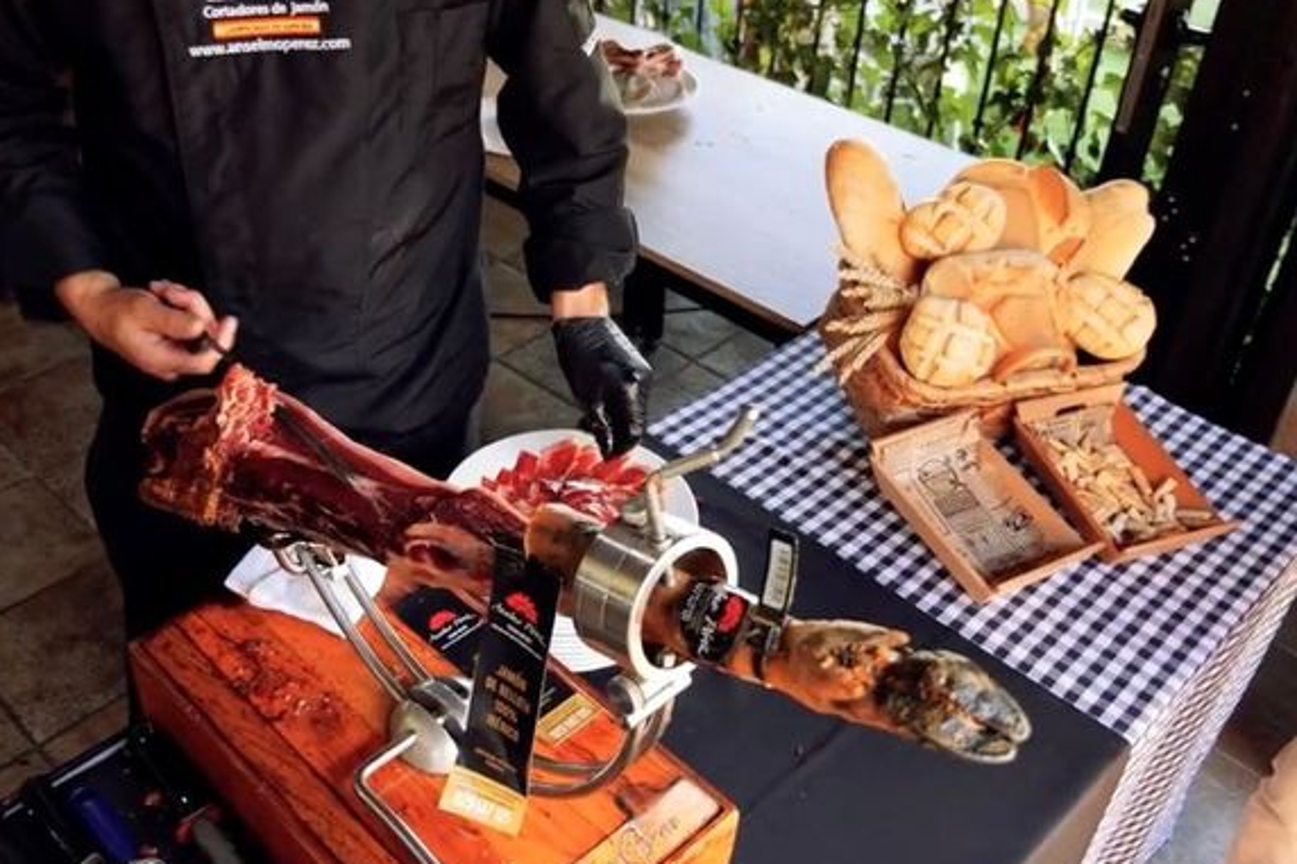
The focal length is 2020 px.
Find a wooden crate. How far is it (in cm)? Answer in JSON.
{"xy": [1132, 447], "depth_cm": 234.1}
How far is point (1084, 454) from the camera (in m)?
2.30
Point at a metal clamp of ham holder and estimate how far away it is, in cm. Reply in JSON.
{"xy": [592, 613], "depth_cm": 154.0}
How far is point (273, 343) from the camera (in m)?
2.19
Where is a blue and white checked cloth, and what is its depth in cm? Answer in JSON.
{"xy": [1069, 617], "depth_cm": 214.5}
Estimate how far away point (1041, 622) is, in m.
2.14
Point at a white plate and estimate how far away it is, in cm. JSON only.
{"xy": [540, 443], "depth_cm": 224.4}
